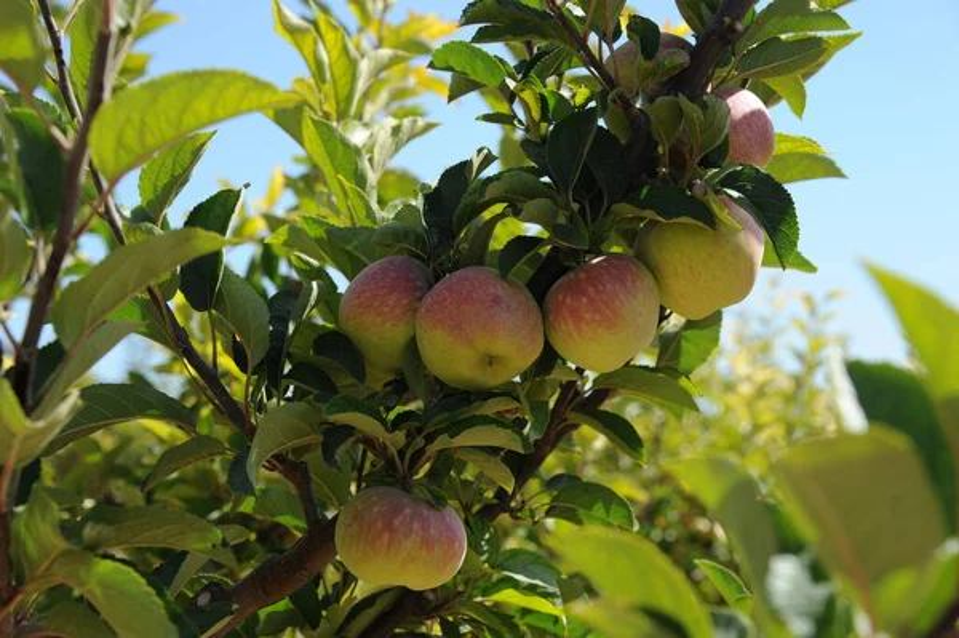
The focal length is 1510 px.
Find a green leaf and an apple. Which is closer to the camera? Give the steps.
Green leaf: pixel (173, 114), depth: about 62.8 cm
Apple: pixel (400, 539), depth: about 80.9 cm
Depths: 62.8 < 80.9
Closer to the camera: green leaf
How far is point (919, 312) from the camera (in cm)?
47.9
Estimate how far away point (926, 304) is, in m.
0.48
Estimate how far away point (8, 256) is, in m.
0.61
